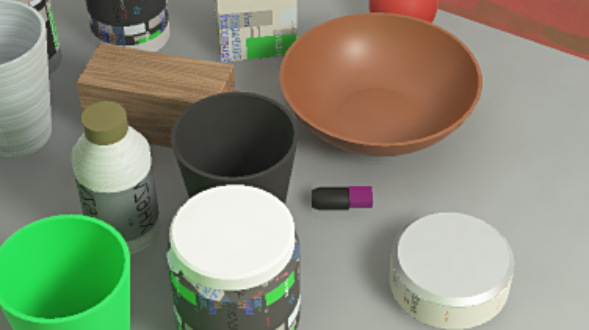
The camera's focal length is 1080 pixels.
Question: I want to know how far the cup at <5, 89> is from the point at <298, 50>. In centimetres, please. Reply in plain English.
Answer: roughly 23.8 centimetres

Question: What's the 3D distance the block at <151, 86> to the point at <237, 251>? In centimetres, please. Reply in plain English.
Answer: Approximately 21.6 centimetres.

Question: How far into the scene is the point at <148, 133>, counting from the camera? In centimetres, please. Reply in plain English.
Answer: 86.3 centimetres, roughly.

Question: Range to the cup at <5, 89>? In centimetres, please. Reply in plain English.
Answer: 80.1 centimetres, roughly.

